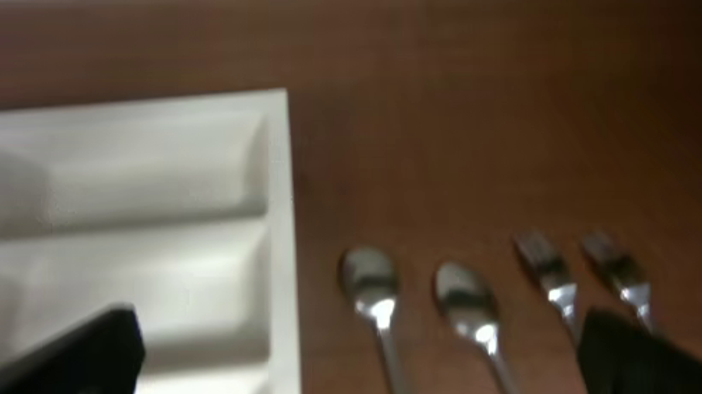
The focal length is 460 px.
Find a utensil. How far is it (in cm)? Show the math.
Pixel: (620, 271)
Opposite edges: (613, 290), (640, 267)
Apparent size = sqrt((640 - 613)^2 + (290 - 267)^2) = 35 px
Real size: about 2.9 cm
Depth = focal length * real size / apparent size = 460 * 2.9 / 35 = 38.1 cm
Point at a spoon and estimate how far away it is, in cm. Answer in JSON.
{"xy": [466, 304], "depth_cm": 35.2}
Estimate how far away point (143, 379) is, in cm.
28.3
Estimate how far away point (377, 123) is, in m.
0.44
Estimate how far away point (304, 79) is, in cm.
46.5
